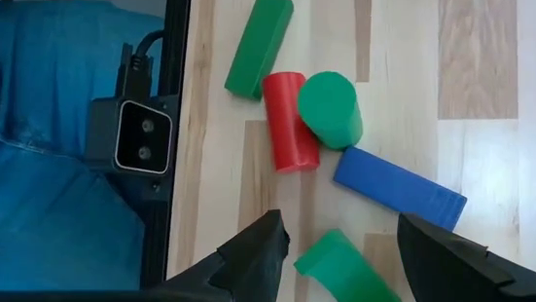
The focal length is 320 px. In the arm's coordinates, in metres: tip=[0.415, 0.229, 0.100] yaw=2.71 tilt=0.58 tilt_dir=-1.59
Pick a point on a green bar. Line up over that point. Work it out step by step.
Green bar: pixel (260, 44)
Going straight down, the gripper lands at: (368, 224)
Error right in the picture ~ -0.067 m
Error up in the picture ~ 0.120 m
Picture right, in the arm's axes = (cos(yaw), sin(yaw)) = (cos(2.71), sin(2.71)) = (-0.908, 0.418)
Picture up, in the arm's axes = (-sin(yaw), cos(yaw)) = (-0.418, -0.908)
Move = error right * picture right + error up * picture up = -0.067 * (-0.908, 0.418) + 0.120 * (-0.418, -0.908) = (0.011, -0.137) m
Target = tip + move = (0.415, 0.229) + (0.011, -0.137) = (0.426, 0.092) m
Length of the move = sqrt(0.011**2 + (-0.137)**2) = 0.137 m
Lined up to begin with (within 0.02 m)? 0.137 >= 0.02, so no
